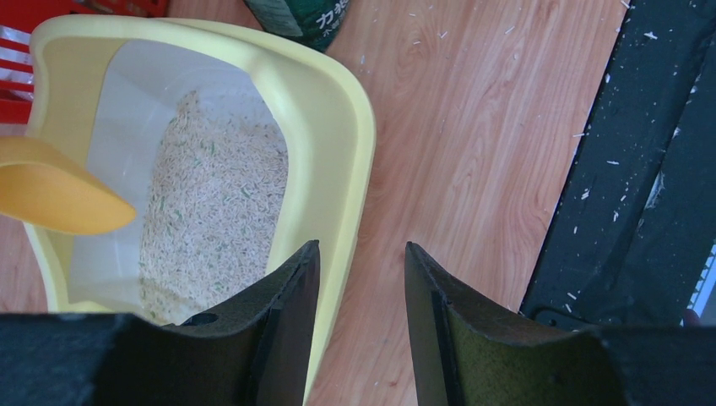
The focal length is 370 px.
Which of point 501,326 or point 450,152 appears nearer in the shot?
point 501,326

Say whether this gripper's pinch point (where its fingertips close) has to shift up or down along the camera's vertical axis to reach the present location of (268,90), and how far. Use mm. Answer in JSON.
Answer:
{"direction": "up", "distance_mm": 84}

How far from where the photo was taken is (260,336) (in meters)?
0.066

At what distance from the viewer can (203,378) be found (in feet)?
0.161

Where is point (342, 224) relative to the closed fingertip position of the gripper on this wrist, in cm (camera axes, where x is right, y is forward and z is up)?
(-1.6, 13.4, 0.4)

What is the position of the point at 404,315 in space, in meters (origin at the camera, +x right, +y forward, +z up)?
(0.040, 0.364, -0.109)

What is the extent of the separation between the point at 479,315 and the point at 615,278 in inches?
11.97

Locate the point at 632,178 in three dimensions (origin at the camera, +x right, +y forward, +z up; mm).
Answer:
(226, 305, 24)

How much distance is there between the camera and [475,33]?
33.2cm

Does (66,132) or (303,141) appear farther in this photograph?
(66,132)

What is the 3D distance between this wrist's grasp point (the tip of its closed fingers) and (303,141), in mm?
95

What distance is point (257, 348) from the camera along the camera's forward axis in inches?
2.47

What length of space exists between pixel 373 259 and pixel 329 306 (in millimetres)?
91

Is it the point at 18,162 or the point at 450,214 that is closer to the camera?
the point at 18,162

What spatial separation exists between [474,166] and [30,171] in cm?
34.7

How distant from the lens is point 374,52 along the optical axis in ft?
1.168

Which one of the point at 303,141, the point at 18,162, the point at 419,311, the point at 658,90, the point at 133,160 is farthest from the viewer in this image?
the point at 133,160

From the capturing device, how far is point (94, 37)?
0.834 ft

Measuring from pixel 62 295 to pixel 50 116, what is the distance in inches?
6.54

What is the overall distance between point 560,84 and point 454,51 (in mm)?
97

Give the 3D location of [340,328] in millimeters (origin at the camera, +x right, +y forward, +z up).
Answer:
(-25, 382, -127)

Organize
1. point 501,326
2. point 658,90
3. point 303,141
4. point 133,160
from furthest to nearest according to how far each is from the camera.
point 133,160 > point 658,90 > point 303,141 > point 501,326

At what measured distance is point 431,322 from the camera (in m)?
0.091

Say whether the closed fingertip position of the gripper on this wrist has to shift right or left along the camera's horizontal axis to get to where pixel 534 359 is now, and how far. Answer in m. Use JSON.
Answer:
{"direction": "right", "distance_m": 0.022}

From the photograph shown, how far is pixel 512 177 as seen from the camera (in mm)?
332

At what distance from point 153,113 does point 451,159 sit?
1.056 feet

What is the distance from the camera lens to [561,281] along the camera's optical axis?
324 millimetres
